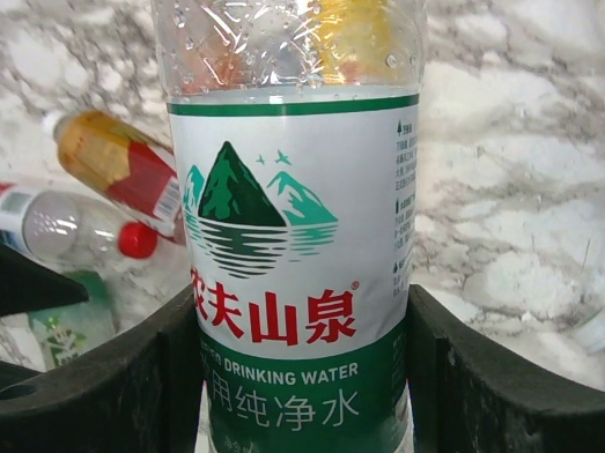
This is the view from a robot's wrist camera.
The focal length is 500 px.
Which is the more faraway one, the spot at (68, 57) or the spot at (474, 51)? That's the spot at (68, 57).
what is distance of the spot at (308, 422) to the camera 108 mm.
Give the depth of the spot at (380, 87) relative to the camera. About 95 mm.
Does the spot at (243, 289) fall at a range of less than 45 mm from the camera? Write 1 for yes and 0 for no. 0
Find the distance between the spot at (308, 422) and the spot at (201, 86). I get 73 mm.
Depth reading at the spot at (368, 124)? Maybe 92 mm.
